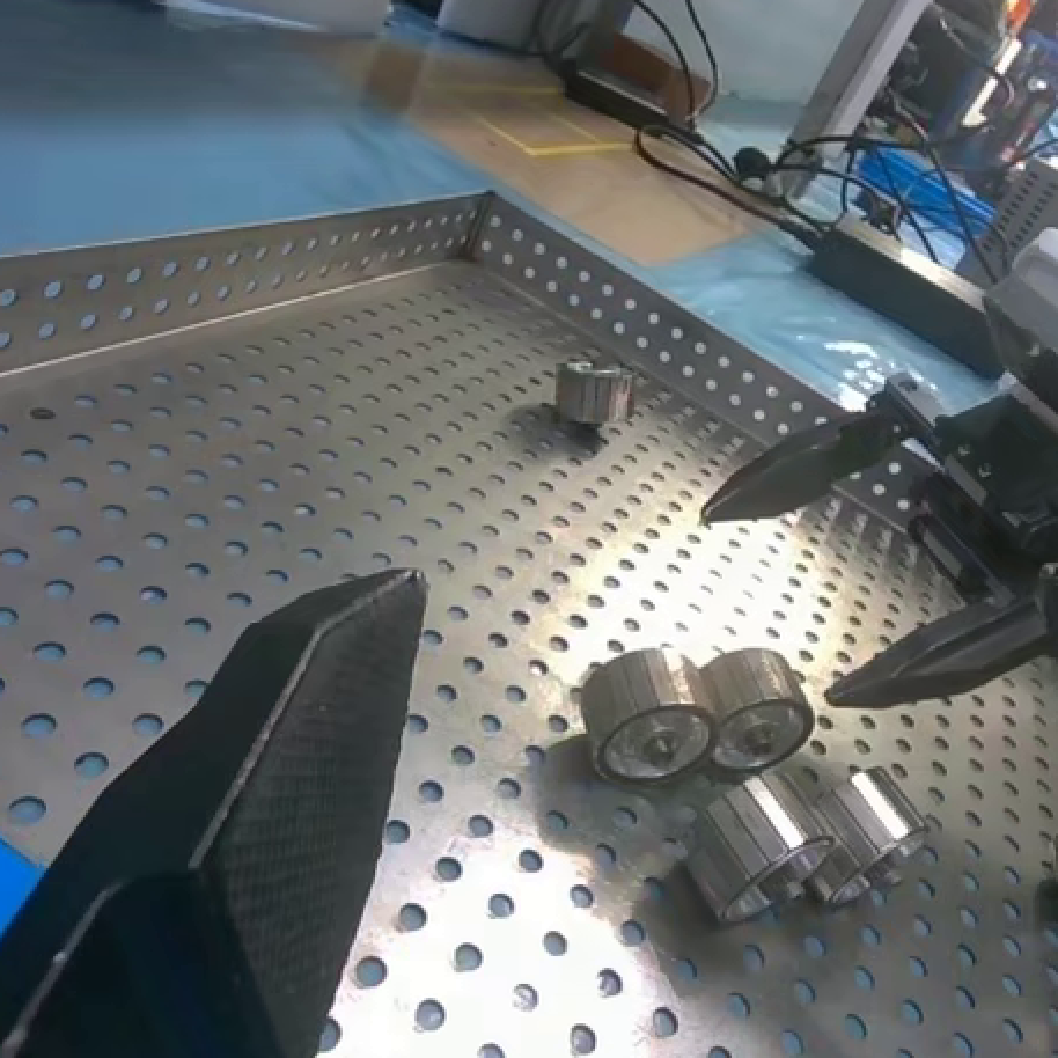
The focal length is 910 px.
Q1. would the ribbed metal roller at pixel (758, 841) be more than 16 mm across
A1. yes

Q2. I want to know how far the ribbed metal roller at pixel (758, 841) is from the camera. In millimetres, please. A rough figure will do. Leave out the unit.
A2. 215

